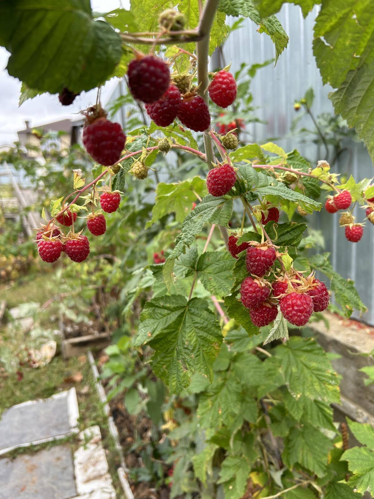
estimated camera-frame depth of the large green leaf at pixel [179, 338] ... 30.5 cm
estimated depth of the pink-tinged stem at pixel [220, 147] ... 25.6 cm
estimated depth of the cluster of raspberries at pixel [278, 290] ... 22.7 cm
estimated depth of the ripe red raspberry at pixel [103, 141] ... 19.1 cm
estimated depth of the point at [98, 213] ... 30.6 cm
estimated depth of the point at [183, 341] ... 30.3 cm
